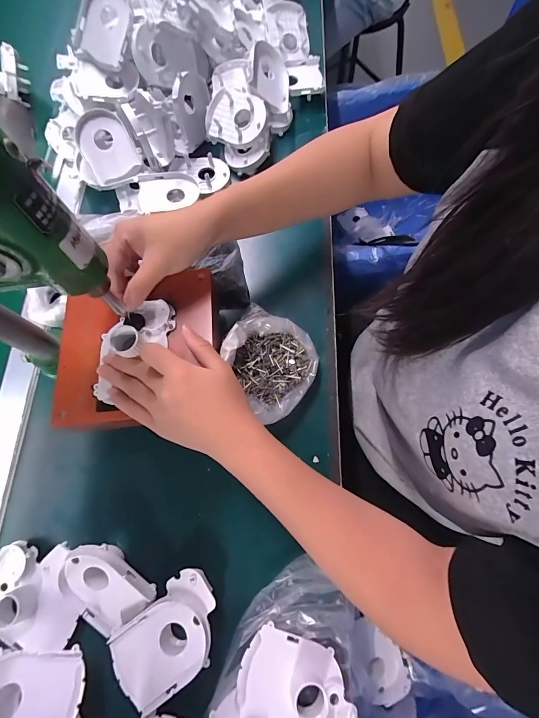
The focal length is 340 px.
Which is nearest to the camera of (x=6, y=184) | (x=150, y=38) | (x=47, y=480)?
(x=6, y=184)

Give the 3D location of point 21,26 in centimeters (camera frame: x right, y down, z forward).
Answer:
(-53.5, -71.8, 73.5)

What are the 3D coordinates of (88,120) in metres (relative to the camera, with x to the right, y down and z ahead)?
(-0.225, -0.297, 0.423)

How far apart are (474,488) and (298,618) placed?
196 mm

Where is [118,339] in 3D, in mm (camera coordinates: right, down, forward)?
(-139, -18, 312)

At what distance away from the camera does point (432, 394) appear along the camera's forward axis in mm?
296

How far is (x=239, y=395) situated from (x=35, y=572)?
265mm

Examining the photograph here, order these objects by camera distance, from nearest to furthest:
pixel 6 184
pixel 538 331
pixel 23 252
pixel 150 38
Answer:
pixel 6 184
pixel 23 252
pixel 538 331
pixel 150 38

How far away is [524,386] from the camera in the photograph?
22.5 centimetres

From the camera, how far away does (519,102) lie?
0.242 m

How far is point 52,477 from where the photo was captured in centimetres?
37.6

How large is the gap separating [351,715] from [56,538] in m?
0.317

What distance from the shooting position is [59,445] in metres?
0.383

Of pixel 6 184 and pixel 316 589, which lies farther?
pixel 316 589

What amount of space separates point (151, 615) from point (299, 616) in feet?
0.427

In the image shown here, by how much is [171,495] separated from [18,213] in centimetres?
27.2

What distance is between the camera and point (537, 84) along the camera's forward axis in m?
0.233

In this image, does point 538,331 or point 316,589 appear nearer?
point 538,331

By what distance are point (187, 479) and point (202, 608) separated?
111 millimetres

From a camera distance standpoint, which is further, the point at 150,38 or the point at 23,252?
the point at 150,38

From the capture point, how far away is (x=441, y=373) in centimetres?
29.6

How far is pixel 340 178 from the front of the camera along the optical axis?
34.8cm

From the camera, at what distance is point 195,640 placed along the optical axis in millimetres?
289
